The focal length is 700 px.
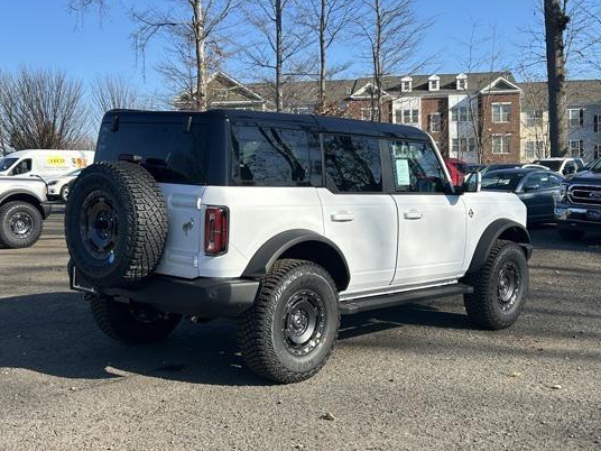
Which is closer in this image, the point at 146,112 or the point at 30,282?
the point at 146,112

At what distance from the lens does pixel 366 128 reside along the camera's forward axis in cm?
598

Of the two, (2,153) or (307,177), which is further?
(2,153)

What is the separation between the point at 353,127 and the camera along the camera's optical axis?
19.3ft

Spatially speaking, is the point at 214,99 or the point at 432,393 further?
the point at 214,99

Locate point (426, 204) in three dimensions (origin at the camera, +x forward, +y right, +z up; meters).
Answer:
(6.17, 1.12, 0.18)

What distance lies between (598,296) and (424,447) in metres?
5.37

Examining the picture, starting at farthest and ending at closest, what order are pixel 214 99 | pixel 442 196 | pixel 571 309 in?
1. pixel 214 99
2. pixel 571 309
3. pixel 442 196

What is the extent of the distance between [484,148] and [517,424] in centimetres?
6251

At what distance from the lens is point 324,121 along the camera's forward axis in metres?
5.67

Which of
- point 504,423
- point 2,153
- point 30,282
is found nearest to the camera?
point 504,423

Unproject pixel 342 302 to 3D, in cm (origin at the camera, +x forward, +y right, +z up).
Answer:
(562, 34, -62)

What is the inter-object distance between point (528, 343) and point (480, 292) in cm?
64

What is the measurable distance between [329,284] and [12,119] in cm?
4485

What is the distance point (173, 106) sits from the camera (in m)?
26.7

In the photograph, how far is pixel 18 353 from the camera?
19.8 ft

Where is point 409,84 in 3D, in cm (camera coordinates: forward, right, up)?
(6770, 1064, 1370)

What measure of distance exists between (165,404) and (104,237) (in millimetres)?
1289

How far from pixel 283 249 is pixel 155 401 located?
52.9 inches

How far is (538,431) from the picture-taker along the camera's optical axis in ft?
13.7

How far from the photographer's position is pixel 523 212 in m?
7.21

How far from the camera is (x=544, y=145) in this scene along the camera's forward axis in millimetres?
63816

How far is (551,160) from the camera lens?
949 inches
